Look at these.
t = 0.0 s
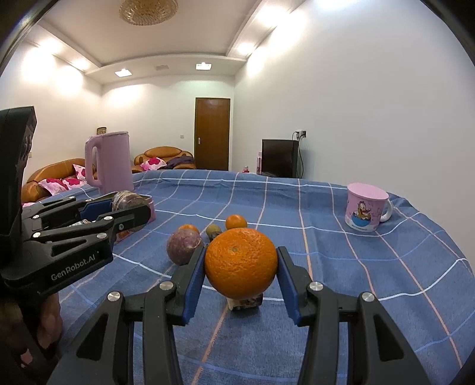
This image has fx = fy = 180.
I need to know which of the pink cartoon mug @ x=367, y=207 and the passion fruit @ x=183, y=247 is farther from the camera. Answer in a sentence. I'd go with the pink cartoon mug.
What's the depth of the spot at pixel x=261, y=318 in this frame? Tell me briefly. 14.9 cm.
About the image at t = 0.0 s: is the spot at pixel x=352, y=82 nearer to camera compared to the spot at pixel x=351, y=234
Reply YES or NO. NO
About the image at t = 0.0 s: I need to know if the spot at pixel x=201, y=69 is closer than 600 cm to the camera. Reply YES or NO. YES
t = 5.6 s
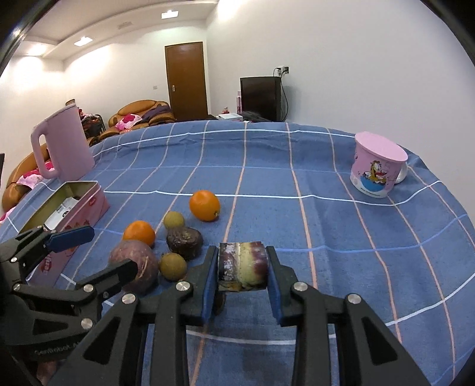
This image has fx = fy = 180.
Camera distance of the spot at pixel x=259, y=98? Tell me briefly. Depth: 156.8 cm.
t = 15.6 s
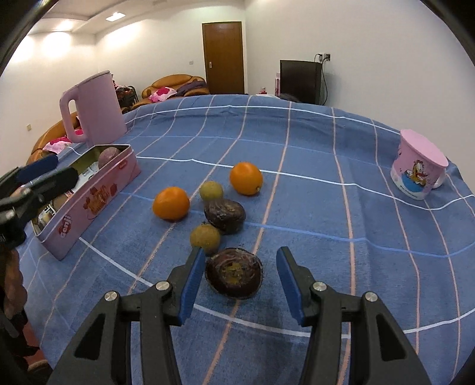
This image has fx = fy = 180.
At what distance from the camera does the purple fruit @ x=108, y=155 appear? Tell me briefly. 23.0 cm from the camera.
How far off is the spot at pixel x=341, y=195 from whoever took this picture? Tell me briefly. About 19.9 cm from the camera.
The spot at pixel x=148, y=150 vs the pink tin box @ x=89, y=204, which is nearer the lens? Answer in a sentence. The nearer one is the pink tin box @ x=89, y=204.
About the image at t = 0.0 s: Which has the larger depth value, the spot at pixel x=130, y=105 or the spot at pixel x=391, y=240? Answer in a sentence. The spot at pixel x=130, y=105 is deeper.
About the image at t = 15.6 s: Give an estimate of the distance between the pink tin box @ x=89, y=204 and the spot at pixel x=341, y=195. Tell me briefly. 32.5 cm or so.
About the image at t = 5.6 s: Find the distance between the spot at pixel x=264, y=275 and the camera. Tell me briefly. Estimated at 9.9 cm.
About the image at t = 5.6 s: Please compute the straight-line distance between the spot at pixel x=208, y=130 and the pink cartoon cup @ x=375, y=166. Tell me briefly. 33.1 cm
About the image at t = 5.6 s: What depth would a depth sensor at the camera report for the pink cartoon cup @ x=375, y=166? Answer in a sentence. The depth is 21.6 cm.
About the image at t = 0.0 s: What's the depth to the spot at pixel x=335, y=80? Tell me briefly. About 107.0 cm from the camera.
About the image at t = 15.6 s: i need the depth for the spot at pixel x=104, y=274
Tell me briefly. Close to 13.2 cm.
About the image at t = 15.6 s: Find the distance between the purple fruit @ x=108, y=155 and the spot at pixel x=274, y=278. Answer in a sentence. My estimate is 28.9 cm.
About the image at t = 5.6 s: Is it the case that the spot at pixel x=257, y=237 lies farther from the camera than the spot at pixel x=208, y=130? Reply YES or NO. NO
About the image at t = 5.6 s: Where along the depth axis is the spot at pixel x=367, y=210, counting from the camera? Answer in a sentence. The depth is 22.1 cm.
